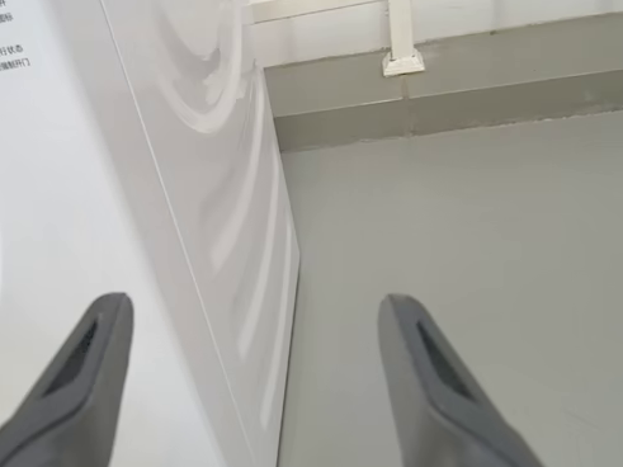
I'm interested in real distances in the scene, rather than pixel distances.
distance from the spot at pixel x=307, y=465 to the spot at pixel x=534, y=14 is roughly ninety-two centimetres
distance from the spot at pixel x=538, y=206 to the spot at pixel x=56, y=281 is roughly sixty-nine centimetres
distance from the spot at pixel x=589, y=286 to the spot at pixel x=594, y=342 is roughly nine centimetres
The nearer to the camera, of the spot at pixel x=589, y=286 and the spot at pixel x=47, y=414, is the spot at pixel x=47, y=414.
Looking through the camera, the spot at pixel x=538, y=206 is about eighty-seven centimetres away.
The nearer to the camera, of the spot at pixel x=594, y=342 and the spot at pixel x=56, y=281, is the spot at pixel x=56, y=281.
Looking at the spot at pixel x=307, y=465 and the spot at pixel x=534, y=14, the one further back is the spot at pixel x=534, y=14.
